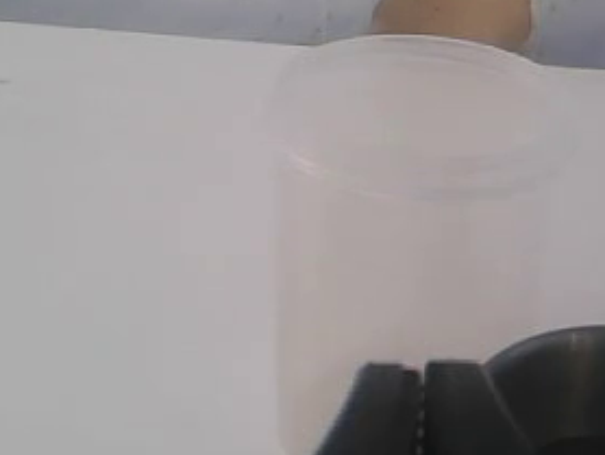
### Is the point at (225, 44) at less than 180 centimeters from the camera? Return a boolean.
true

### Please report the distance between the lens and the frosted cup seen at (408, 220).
about 29.8 centimeters

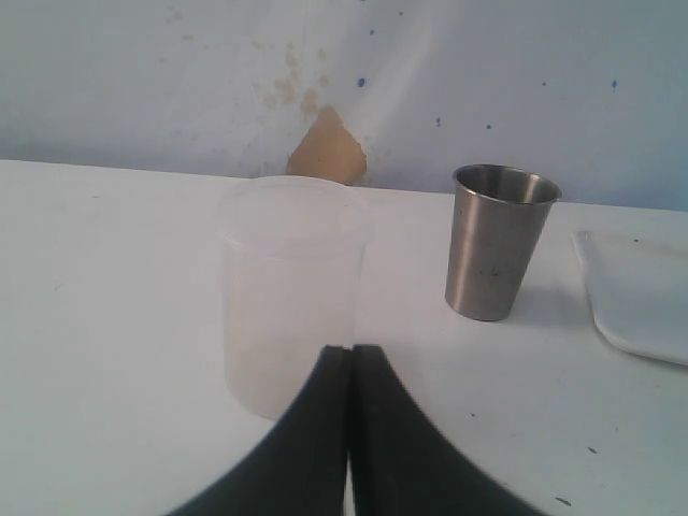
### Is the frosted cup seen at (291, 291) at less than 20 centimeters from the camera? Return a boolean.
false

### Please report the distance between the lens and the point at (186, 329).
about 43.2 centimeters

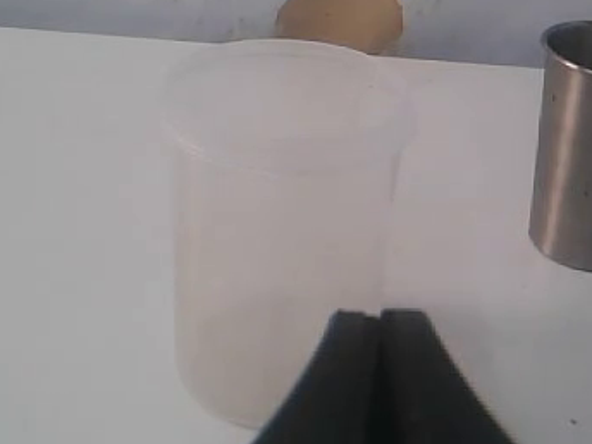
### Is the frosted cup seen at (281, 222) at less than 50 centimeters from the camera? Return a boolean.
true

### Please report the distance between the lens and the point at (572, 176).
about 43.7 centimeters

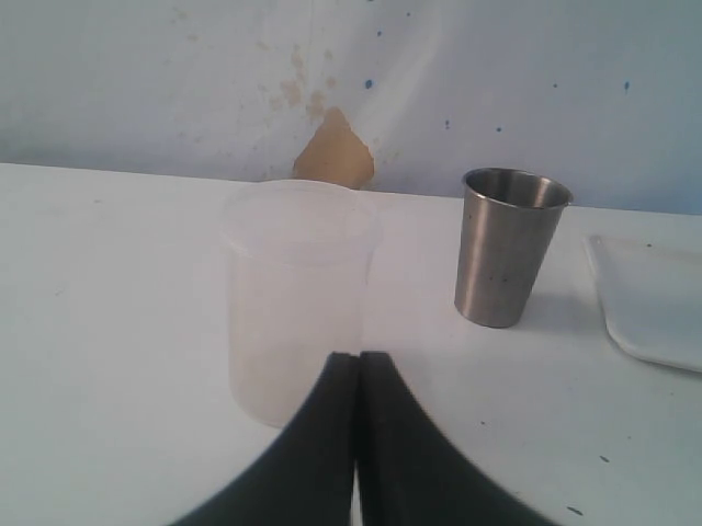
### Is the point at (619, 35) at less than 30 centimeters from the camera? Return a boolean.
false

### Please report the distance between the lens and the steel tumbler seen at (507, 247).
about 42.5 centimeters

